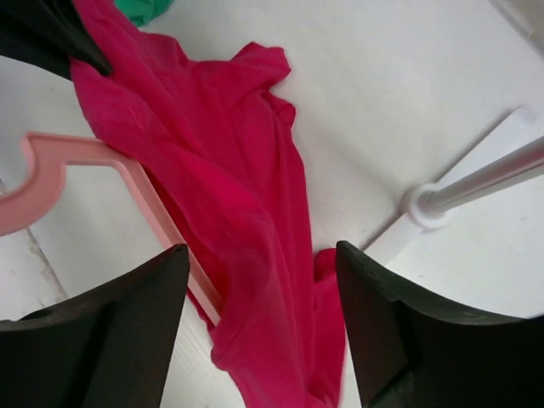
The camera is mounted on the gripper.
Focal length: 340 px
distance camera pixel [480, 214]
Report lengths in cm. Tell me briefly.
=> The camera is 42.1 cm from pixel [480, 214].
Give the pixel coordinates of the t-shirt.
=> [229, 178]
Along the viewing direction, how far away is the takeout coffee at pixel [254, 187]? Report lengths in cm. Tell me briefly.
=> I can't answer that: there isn't a takeout coffee in the photo.
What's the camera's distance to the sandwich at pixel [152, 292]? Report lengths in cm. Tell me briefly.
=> I can't answer that: there isn't a sandwich in the photo.
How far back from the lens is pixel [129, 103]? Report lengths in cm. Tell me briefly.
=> Roughly 21.6 cm from the viewpoint.
